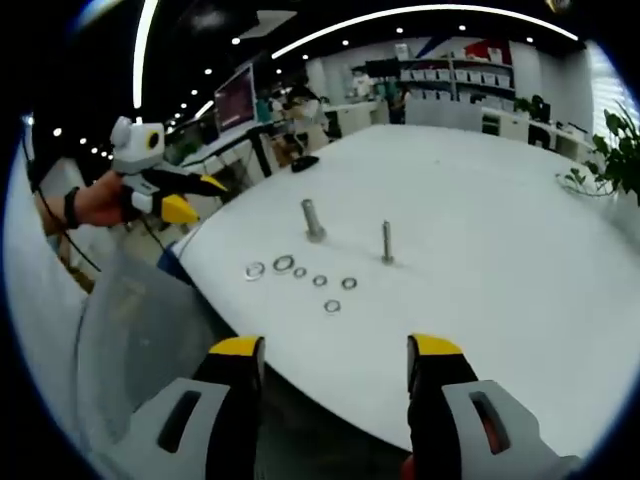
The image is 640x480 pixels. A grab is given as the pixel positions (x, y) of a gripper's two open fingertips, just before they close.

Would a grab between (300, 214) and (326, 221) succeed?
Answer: Yes

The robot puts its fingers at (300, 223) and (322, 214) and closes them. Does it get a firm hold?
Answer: Yes

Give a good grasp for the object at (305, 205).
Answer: [[295, 225], [327, 213]]

